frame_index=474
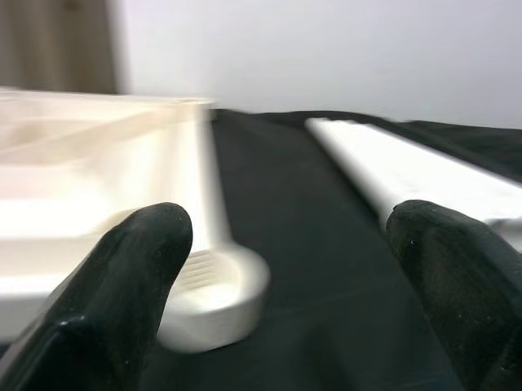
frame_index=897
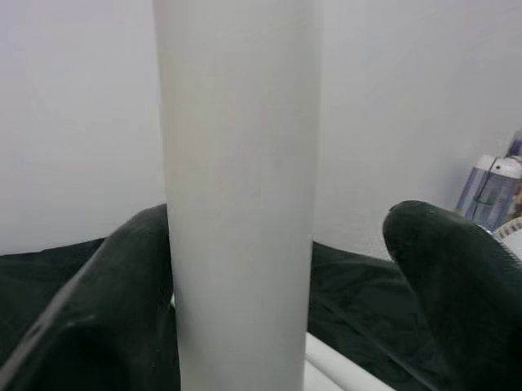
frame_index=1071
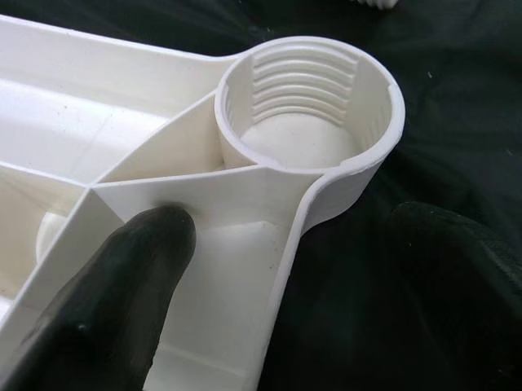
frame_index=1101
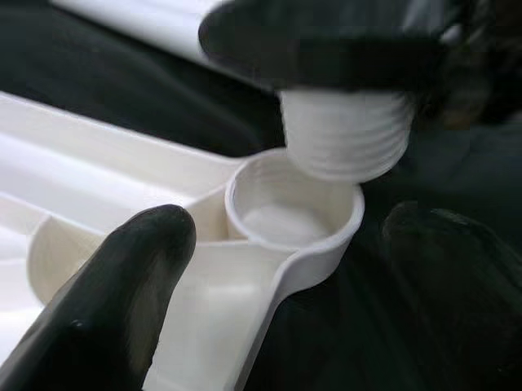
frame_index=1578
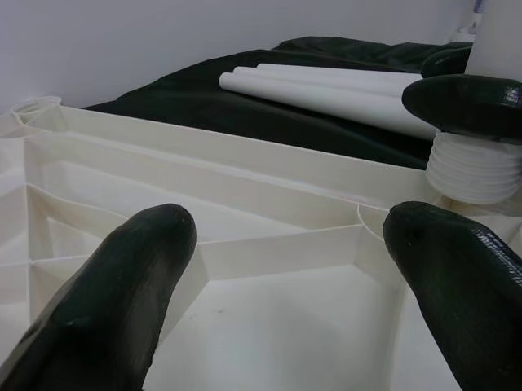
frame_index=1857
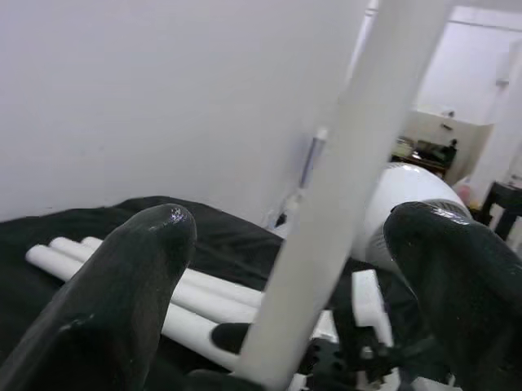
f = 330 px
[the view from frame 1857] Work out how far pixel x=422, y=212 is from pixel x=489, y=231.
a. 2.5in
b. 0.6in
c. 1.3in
b.
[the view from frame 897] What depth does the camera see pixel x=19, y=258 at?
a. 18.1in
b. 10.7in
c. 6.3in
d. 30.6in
a.
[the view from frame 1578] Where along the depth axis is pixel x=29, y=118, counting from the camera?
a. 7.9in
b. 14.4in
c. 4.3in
b.
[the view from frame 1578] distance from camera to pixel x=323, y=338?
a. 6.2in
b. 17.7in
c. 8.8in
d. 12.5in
a.
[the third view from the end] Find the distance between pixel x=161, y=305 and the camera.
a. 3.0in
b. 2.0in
a.
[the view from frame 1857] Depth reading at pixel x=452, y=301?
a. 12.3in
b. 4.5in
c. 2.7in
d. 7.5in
c.
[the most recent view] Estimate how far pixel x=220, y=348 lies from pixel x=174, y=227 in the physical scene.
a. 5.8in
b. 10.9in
b.
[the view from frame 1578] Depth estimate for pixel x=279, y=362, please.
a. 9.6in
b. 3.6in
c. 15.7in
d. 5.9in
d.
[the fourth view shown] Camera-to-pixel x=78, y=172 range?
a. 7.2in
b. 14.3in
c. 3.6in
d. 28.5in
a.
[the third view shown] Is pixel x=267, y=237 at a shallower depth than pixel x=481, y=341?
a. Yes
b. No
b.
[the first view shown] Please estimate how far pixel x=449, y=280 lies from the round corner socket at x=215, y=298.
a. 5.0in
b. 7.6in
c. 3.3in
a.
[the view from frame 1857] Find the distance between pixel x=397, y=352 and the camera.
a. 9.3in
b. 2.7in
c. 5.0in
a.
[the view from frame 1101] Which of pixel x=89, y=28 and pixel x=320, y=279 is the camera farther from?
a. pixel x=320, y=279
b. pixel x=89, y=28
b.
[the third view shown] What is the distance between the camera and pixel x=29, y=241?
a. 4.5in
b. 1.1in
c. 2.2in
a.
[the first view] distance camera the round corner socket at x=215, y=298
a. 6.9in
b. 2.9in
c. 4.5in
a.
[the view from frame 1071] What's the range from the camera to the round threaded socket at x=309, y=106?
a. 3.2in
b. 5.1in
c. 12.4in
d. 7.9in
b.
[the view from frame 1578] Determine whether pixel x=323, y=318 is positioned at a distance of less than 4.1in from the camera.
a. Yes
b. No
b.
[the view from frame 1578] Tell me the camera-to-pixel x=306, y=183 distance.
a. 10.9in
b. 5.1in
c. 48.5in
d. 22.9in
a.
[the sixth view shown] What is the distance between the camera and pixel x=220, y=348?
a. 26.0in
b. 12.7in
b.
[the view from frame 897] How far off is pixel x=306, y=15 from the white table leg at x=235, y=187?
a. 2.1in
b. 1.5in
b.
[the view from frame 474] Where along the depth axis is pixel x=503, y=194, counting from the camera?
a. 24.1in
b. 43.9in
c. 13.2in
c.
